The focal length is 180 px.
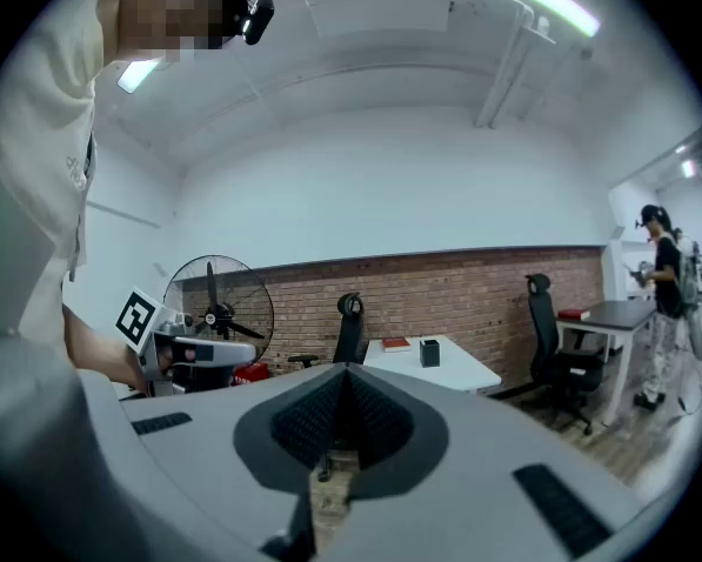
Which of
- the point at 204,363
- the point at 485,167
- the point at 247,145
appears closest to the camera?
the point at 204,363

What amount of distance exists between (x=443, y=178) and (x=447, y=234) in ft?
1.70

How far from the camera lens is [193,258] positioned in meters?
1.65

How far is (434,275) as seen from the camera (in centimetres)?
138.5

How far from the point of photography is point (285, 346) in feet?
5.03

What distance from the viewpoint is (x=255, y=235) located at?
1.52 metres

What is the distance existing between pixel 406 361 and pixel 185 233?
8.996 ft

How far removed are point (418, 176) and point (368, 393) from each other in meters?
1.66

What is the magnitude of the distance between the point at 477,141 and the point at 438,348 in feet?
6.38

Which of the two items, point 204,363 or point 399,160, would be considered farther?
point 399,160

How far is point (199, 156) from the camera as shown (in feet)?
5.81

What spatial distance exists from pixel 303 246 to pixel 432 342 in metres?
1.17

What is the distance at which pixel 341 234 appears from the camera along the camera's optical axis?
54.65 inches

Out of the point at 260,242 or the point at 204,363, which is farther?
the point at 260,242

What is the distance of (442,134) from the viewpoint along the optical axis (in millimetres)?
1323

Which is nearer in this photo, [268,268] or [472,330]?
[472,330]

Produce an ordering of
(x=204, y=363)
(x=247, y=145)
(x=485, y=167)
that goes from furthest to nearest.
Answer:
(x=247, y=145), (x=485, y=167), (x=204, y=363)

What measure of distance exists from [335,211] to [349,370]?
4.793 ft

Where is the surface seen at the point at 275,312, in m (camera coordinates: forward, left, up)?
(1.571, 0.704, -0.293)

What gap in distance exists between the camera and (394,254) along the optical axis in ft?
4.33

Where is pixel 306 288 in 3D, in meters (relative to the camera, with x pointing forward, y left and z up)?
(1.542, 0.396, -0.068)

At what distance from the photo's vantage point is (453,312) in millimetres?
1339

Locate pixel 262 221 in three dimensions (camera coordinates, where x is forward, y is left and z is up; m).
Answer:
(1.516, 0.825, 0.560)
